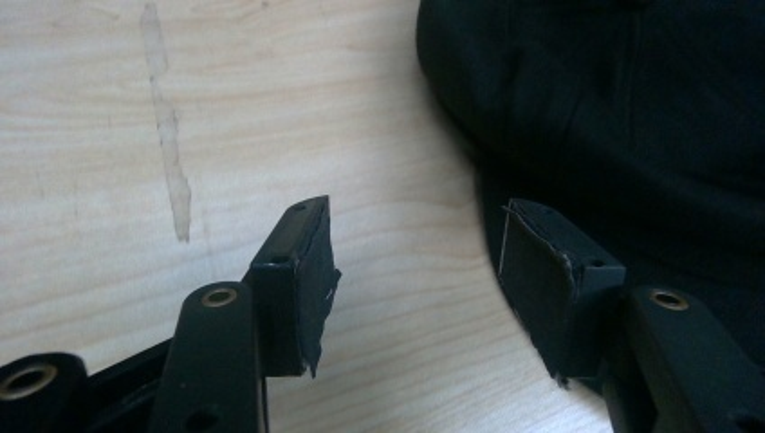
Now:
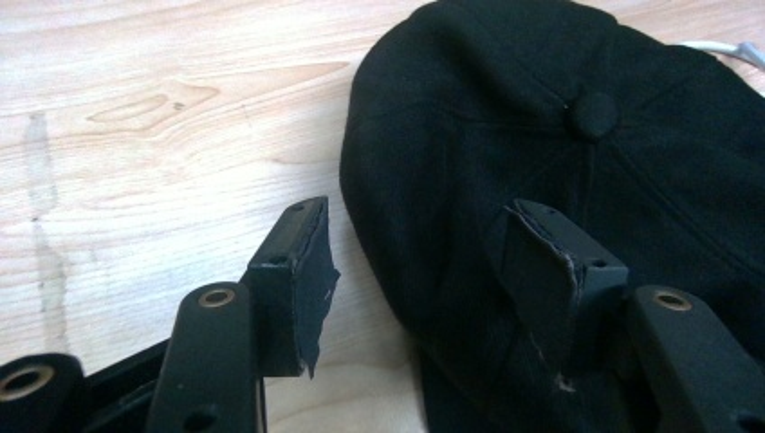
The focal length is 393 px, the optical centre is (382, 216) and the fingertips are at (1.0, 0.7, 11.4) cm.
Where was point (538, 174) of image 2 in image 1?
[587, 46]
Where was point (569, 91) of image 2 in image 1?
out of view
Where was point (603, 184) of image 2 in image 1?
[647, 53]
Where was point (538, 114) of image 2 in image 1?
out of view
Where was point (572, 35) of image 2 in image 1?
out of view
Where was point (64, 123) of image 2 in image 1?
[171, 12]
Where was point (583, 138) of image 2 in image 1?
[629, 6]
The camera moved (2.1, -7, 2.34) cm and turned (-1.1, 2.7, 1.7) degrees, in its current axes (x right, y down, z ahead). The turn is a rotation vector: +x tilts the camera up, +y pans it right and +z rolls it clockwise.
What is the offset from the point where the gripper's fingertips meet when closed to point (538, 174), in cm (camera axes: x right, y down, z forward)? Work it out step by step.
Same point in image 1: (587, 46)
Lens distortion: small
With the camera's turn undone = (587, 46) rotated by (1.1, -2.7, -1.7) degrees = (561, 35)
Parallax in y = 35 − 174 = -139 px
Pixels from centre = 35 − 216 = -181 px
Depth = (focal length × move down − pixels from centre × move ahead) / parallax = (393 × (-7) − (-181) × 2.34) / (-139) = (-2751 − (-423.54)) / (-139) = -2327.46 / (-139) = 16.7 cm
Right of the camera = (x − centre x) × depth / focal length = (538 − 382) × 16.7 / 393 = 6.6 cm
Down from the camera = (y − centre y) × depth / focal length = (174 − 216) × 16.7 / 393 = -1.8 cm
Offset = (right, down, depth) − fingertips = (6.6, -1.8, 16.7) − (1.0, 0.7, 11.4) = (5.6, -2.5, 5.3) cm
Between the fingers? no
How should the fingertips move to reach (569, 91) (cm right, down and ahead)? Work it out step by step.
Same point in image 1: out of view, so can't triangulate
Estimated depth ≈ 16.2 cm
Right of the camera = (x − centre x) × depth / focal length = (569 − 382) × 16.2 / 393 = 7.7 cm
Down from the camera = (y − centre y) × depth / focal length = (91 − 216) × 16.2 / 393 = -5.2 cm
Offset = (right, down, depth) − fingertips = (7.7, -5.2, 16.2) − (1.0, 0.7, 11.4) = (6.7, -5.9, 4.8) cm
Between the fingers? no
